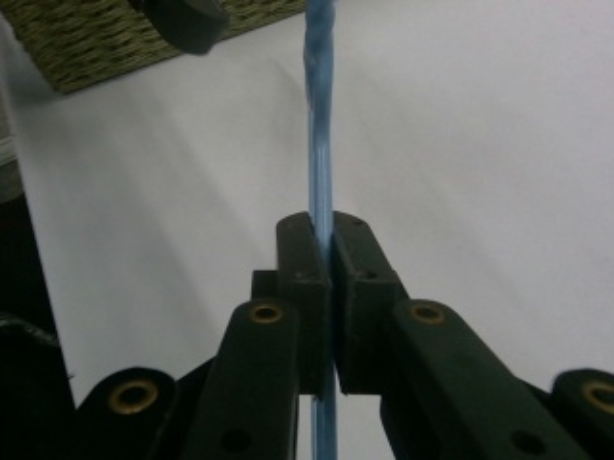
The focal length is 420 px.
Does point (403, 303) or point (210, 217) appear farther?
point (210, 217)

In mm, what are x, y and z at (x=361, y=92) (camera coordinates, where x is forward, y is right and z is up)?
(318, 41, 104)

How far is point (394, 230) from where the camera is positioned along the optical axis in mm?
261

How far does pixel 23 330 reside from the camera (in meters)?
0.280

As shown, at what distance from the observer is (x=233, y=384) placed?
0.054 meters

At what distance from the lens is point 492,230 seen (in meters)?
0.260

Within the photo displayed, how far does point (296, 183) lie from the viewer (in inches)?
10.99

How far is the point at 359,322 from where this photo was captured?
0.076m

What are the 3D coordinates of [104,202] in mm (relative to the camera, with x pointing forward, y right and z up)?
(273, -137, 19)

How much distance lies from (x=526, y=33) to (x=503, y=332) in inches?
10.05

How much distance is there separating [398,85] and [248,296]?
198mm

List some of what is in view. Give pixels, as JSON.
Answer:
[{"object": "wire", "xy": [321, 115]}]

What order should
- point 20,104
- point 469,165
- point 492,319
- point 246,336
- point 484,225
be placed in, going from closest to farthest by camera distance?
point 246,336
point 492,319
point 484,225
point 469,165
point 20,104

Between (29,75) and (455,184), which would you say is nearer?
(455,184)

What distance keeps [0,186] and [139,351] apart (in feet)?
3.696

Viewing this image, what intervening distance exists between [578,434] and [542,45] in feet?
1.206

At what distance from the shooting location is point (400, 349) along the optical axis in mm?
67

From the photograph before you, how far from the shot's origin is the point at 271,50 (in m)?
0.342
